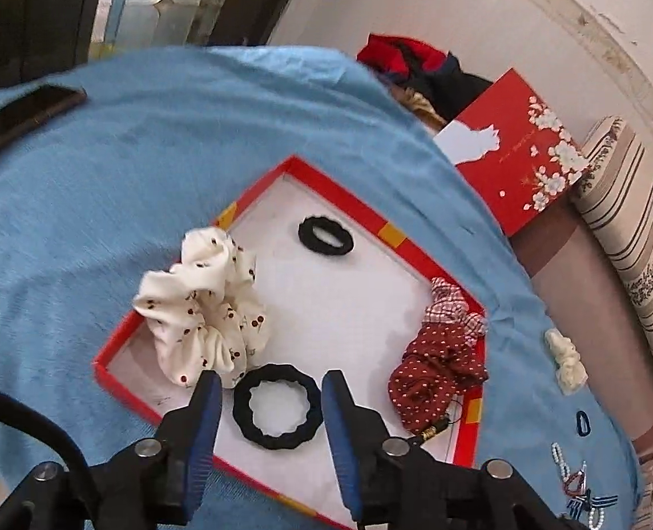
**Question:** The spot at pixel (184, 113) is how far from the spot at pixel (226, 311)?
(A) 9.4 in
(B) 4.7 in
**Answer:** A

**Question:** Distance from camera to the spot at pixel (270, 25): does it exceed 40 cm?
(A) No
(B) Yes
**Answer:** B

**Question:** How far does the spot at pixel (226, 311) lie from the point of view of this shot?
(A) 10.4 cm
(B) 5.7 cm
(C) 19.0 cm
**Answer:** C

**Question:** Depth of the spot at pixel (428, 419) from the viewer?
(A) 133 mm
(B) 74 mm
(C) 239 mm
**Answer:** C

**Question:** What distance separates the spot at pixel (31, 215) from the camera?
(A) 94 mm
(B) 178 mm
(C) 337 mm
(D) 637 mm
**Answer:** B

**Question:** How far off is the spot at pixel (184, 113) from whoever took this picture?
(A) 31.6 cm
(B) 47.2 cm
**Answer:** A

